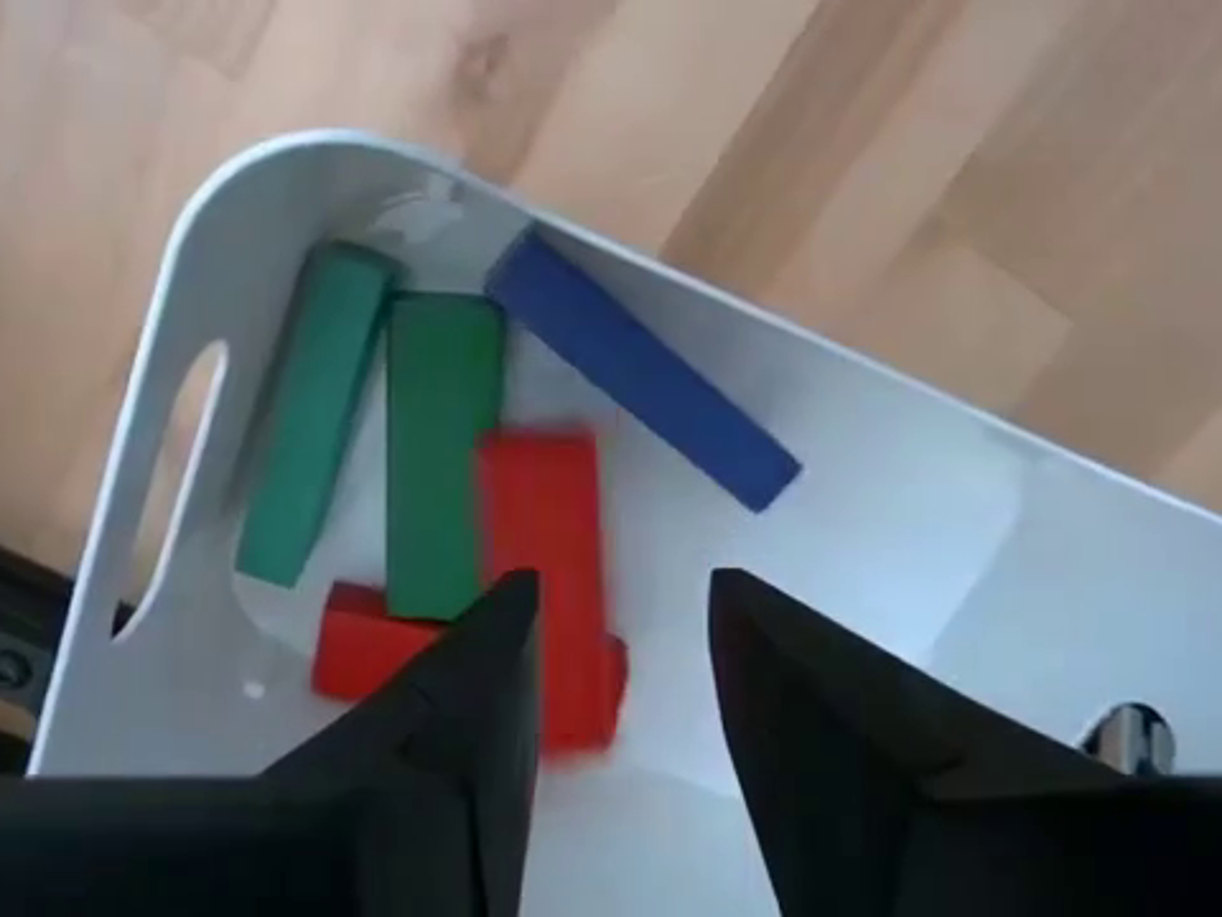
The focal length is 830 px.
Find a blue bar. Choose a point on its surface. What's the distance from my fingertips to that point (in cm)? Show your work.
Where the fingertips would meet: pixel (617, 611), depth ≈ 11.0 cm
Blue bar: pixel (637, 370), depth ≈ 16.3 cm
Forward = object depth - fingertip depth = 16.3 - 11.0 = 5.3 cm
Right of the fingertips ≈ 0.9 cm
Down from the fingertips ≈ -3.8 cm
Distance = sqrt(forward^2 + right^2 + down^2) = sqrt(5.3^2 + 0.9^2 + (-3.8)^2) = 6.6 cm
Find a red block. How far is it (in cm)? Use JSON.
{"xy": [540, 508], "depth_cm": 18.2}
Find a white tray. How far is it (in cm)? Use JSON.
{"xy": [917, 508], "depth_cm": 20.8}
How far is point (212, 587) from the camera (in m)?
0.18
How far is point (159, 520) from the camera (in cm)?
20.5
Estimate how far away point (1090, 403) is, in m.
0.20
